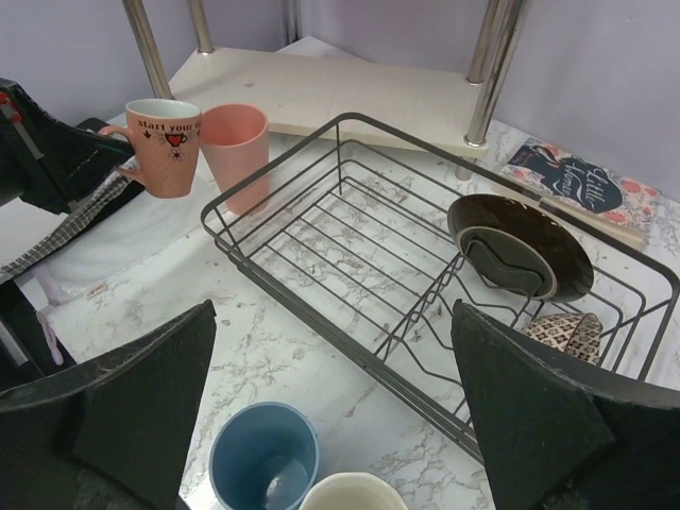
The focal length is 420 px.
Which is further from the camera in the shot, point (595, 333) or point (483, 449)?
point (595, 333)

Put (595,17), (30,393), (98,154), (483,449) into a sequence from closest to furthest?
(30,393) < (483,449) < (98,154) < (595,17)

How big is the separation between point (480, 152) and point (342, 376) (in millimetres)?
355

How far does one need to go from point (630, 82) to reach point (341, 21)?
0.526m

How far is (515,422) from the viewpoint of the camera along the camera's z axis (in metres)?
0.097

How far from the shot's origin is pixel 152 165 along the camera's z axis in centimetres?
39.9

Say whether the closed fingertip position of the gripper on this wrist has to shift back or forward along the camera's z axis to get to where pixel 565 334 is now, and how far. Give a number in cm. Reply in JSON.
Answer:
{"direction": "forward", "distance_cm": 17.8}

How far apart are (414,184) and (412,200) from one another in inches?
1.34

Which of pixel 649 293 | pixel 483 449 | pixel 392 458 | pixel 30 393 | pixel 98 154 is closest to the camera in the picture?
pixel 30 393

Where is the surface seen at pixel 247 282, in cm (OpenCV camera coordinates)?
(-11.1, 3.2, 50.5)

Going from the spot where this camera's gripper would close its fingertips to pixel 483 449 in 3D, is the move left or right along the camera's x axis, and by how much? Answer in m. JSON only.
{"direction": "right", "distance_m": 0.044}

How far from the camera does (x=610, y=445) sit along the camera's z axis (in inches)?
2.50

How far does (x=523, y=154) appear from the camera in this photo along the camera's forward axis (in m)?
0.619

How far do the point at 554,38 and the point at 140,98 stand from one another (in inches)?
27.15

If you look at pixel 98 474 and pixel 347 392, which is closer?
pixel 98 474

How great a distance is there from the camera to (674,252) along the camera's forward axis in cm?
54.1

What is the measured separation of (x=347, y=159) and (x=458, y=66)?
272 millimetres

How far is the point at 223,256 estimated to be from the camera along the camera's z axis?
0.529 metres

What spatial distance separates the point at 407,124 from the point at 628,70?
0.297 m

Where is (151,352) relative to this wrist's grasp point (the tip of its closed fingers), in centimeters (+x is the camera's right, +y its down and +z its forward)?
(-4.3, 0.3, -4.9)

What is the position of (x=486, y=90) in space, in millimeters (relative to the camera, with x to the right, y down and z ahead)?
(183, -205, 512)

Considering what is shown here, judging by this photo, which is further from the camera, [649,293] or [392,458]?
[649,293]

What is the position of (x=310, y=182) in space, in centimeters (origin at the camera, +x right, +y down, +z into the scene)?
(-4.0, -10.9, 61.3)

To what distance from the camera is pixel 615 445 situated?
0.062m

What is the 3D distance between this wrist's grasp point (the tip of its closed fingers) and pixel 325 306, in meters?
0.340

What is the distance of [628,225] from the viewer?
52.2 cm

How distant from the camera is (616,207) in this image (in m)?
0.549
